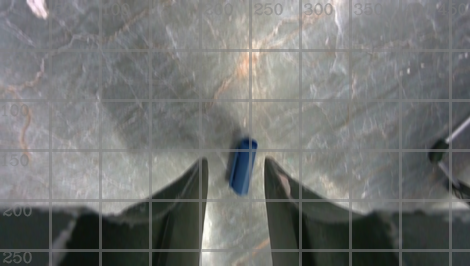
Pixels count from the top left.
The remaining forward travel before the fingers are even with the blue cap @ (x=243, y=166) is 0.6 centimeters.
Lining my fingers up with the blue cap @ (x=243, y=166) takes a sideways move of 0.5 centimeters right.
